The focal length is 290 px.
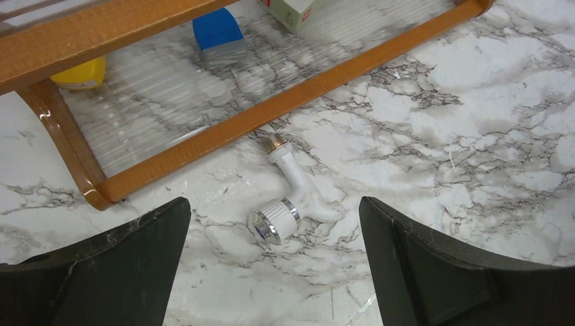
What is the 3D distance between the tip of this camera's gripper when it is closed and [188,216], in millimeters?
47

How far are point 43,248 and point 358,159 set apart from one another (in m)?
0.314

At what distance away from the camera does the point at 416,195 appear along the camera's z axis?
0.331 metres

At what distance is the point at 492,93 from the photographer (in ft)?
1.223

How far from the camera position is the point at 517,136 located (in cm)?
36.9

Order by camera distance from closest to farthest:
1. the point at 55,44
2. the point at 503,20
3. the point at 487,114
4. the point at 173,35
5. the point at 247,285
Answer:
the point at 55,44 < the point at 247,285 < the point at 173,35 < the point at 487,114 < the point at 503,20

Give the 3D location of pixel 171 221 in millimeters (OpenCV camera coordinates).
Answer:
(-51, 23, 125)

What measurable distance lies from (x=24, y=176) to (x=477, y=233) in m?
0.471

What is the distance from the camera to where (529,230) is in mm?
351

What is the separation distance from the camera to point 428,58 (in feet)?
1.193

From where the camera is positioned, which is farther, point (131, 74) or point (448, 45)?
point (448, 45)

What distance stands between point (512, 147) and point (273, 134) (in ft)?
0.993

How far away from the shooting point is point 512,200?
1.158 feet

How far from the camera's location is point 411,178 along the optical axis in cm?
33.3

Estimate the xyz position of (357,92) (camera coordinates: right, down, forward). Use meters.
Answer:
(0.078, -0.085, 0.339)

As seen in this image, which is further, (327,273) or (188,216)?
(327,273)

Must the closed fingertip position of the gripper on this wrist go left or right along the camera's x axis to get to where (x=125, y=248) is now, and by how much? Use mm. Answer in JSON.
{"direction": "left", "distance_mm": 43}

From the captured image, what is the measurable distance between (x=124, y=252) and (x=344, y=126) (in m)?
0.274

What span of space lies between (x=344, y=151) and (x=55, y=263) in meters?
0.283

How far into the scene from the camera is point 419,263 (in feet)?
0.284

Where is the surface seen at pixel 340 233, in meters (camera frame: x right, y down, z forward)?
(0.052, 0.071, 0.309)

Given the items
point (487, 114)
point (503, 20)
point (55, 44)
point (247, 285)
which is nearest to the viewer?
point (55, 44)

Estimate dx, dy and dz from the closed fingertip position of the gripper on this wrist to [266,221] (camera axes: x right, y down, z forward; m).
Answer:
(-0.014, 0.030, 0.112)

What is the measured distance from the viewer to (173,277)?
0.410 ft

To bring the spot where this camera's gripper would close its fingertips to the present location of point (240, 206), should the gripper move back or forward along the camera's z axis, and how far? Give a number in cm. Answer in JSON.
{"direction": "forward", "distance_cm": 14.6}

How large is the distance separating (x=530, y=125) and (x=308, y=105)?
29.6 cm

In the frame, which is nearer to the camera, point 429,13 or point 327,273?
point 327,273
